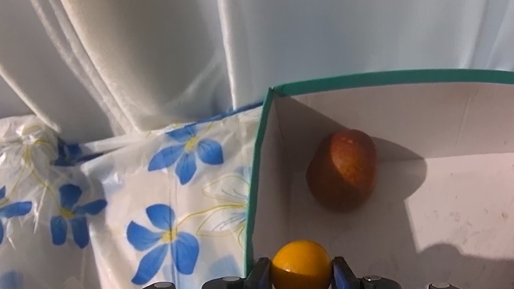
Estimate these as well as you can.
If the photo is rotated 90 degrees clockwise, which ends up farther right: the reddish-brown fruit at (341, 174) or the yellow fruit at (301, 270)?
The reddish-brown fruit

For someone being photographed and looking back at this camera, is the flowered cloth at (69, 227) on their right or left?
Right

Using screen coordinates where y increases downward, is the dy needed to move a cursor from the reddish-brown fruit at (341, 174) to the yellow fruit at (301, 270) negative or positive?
Positive

